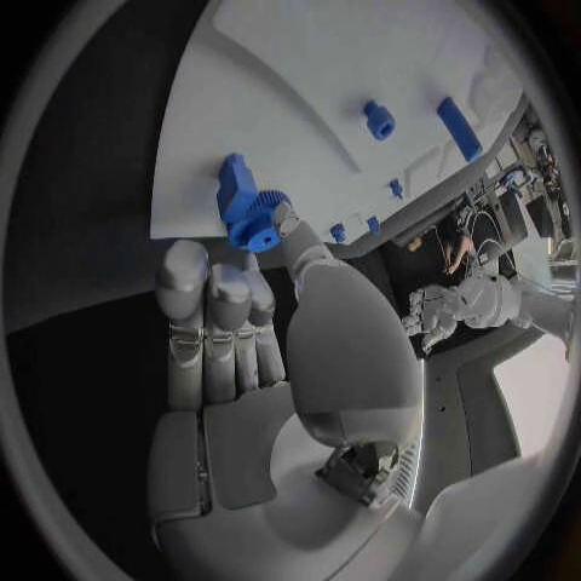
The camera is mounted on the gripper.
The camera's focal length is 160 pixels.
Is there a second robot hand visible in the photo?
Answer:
Yes, another robot hand can be seen on the right side.
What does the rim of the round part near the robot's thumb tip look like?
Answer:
It has a row of evenly spaced ridges, like gear teeth.
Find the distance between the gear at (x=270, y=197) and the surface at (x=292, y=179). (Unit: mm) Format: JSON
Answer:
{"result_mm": 20}
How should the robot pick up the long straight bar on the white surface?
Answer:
Grip it across its narrow sides.
